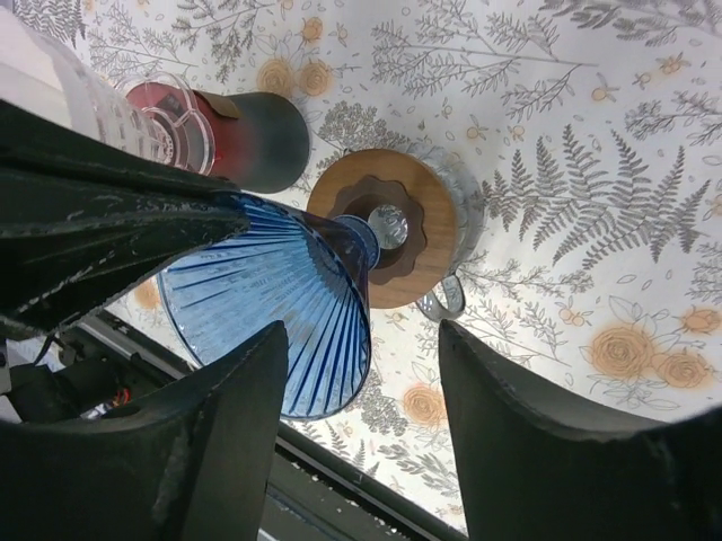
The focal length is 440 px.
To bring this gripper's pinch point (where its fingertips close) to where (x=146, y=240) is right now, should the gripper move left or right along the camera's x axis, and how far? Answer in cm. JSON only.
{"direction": "left", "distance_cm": 7.2}

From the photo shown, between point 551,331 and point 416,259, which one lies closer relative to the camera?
point 416,259

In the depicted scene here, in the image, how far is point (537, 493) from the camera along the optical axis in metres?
0.06

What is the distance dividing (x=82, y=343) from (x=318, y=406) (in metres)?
0.56

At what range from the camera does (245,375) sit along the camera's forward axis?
0.10m

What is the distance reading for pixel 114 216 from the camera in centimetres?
12.5

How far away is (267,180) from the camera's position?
0.38 m

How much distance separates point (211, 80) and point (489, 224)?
0.30 m

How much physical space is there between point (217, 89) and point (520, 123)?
28.6cm

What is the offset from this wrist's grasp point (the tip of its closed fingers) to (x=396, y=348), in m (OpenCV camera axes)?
(0.031, 0.049, 0.261)

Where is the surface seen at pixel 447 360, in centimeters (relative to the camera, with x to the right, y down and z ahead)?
(2.5, 2.6, 13.4)

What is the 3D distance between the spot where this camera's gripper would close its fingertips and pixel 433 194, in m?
0.13

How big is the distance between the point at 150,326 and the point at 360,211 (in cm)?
38.0

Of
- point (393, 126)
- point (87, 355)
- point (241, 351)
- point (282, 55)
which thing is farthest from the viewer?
point (87, 355)

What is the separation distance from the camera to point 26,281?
13.2 cm

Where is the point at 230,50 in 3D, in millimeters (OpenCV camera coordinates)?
(-126, -210, 409)

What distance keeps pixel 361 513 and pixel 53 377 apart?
384 millimetres

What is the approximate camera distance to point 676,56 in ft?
0.92

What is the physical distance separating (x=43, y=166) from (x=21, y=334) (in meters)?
0.06

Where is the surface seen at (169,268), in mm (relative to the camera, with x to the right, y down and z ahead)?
(-84, -3, 189)

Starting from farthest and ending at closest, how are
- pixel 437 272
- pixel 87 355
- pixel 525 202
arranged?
pixel 87 355, pixel 525 202, pixel 437 272

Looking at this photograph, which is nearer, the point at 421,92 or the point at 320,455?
the point at 421,92

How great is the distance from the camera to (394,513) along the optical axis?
46.1 cm

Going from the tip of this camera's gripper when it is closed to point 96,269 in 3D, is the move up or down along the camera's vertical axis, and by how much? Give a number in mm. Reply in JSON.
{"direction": "up", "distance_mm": 21}

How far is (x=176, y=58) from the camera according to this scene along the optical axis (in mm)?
437

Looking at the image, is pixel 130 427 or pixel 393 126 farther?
pixel 393 126

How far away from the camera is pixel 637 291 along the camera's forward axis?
31.8 cm
